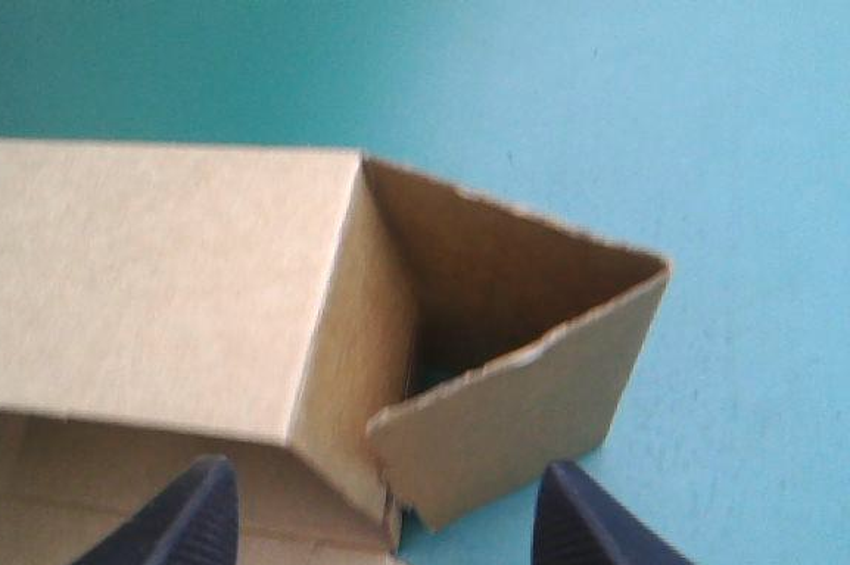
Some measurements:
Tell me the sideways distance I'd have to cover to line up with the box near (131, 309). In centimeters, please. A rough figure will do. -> 8 to the left
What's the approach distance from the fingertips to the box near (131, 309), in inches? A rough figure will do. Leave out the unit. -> 5
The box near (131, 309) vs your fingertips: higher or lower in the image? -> higher
